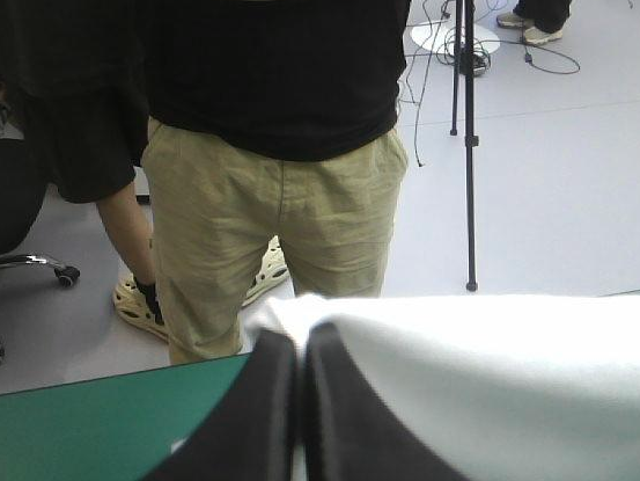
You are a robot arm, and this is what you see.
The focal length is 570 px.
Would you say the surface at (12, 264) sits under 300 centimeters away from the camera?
Yes
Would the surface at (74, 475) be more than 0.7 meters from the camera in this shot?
No
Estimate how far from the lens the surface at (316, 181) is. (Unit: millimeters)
Approximately 693 millimeters
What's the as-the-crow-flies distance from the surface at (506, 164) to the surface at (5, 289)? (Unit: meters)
Approximately 1.795 meters
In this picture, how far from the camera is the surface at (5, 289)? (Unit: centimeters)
Approximately 168.1 centimeters
